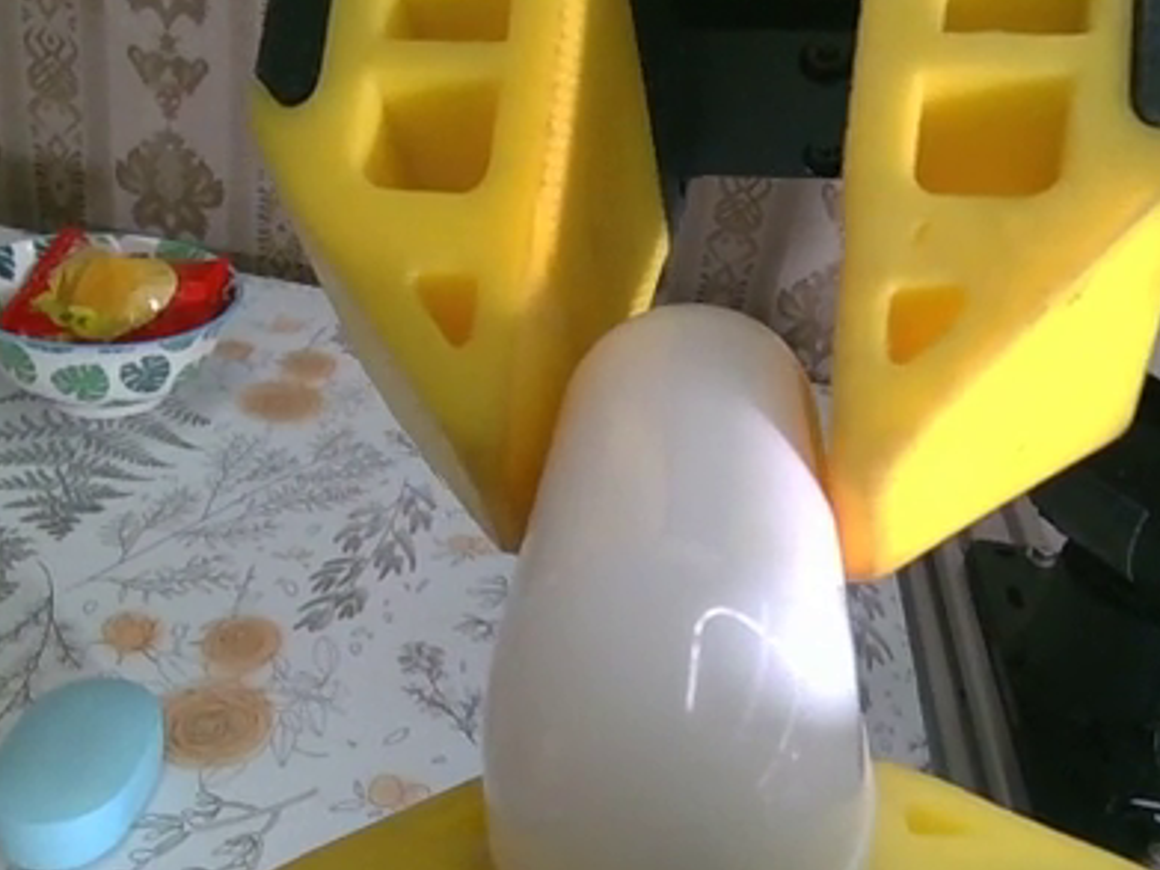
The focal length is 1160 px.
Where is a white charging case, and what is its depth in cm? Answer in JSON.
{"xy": [680, 645], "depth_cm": 5.8}
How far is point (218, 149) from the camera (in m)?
0.708
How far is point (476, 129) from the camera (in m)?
0.094
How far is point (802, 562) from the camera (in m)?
0.066
